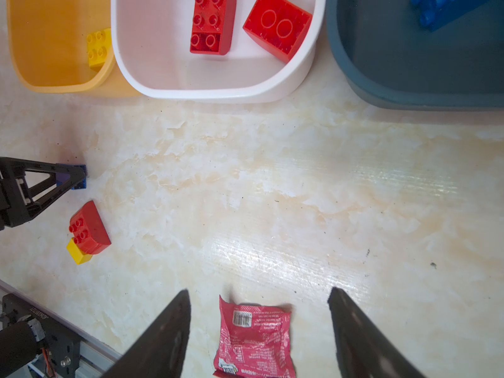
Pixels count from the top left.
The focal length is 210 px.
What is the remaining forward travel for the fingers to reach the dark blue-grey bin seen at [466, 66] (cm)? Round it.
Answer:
Close to 10 centimeters.
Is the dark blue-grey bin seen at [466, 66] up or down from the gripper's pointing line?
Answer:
Move the gripper up.
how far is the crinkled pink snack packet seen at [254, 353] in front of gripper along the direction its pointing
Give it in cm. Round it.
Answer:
Around 5 centimeters to go.
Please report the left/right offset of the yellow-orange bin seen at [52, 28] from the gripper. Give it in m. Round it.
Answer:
Estimate: 0.24 meters left.
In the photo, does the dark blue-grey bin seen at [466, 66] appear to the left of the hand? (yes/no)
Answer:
no
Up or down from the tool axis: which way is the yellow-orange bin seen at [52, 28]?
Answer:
Move up.
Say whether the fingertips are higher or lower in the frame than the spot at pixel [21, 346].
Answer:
In the frame, the fingertips appear higher than the spot at pixel [21, 346].
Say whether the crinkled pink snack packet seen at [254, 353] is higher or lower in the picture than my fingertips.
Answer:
The crinkled pink snack packet seen at [254, 353] is lower in the picture.
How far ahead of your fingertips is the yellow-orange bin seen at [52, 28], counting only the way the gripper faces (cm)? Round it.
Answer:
Still 24 centimeters.
